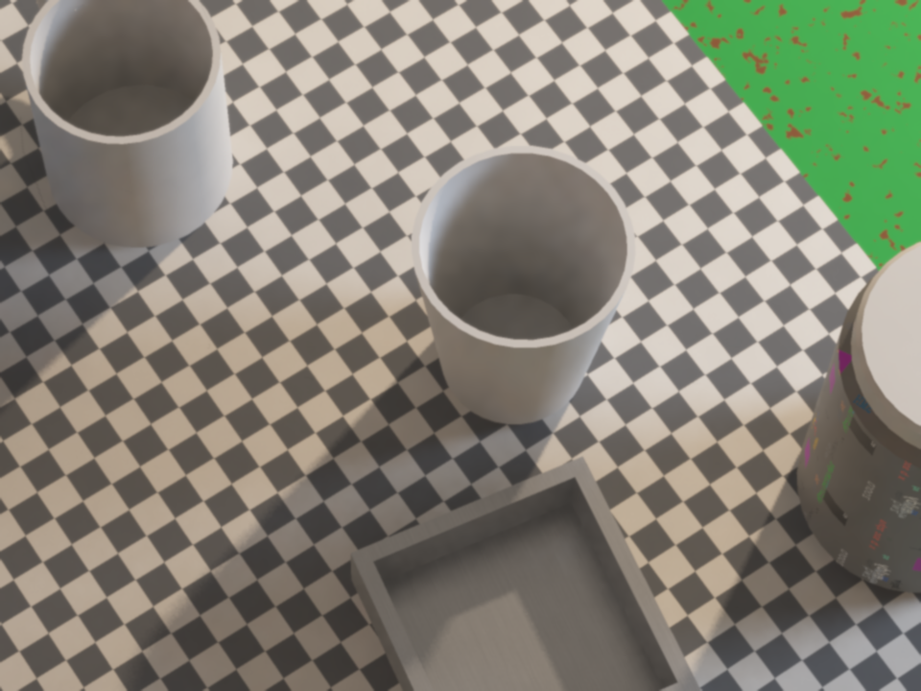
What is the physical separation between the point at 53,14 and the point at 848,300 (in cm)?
33.7

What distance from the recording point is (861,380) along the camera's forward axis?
1.045 meters

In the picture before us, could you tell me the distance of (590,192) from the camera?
1.124 m

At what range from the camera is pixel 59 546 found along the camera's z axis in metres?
1.161

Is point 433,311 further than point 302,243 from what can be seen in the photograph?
No

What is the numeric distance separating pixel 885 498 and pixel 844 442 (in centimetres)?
2.5

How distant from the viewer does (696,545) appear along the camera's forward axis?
116.6cm

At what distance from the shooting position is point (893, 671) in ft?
3.764

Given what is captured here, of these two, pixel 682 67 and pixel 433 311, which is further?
pixel 682 67

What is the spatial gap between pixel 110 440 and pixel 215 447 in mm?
41

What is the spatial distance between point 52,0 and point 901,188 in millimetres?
354

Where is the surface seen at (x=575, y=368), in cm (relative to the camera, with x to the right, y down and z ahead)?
(4.3, 0.9, 113.5)

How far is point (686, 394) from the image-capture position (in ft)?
3.912

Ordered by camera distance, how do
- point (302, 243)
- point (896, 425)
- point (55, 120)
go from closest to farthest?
point (896, 425)
point (55, 120)
point (302, 243)

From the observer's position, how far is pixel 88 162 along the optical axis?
1150mm

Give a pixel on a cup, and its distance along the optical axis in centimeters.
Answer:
(520,276), 119.3 centimeters

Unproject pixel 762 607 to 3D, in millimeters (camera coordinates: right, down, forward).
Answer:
(116, 101, 1157)

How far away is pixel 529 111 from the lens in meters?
1.243
